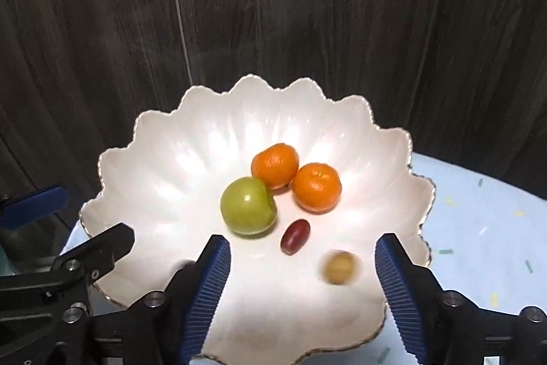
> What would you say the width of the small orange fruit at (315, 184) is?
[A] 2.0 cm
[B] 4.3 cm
[B]
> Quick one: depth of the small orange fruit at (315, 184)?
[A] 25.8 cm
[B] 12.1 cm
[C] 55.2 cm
[A]
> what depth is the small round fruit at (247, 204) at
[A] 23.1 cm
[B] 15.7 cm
[A]
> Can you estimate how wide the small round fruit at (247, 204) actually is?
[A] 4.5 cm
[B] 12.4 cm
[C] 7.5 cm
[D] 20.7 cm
[A]
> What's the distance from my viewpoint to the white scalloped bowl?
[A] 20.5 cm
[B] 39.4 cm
[A]
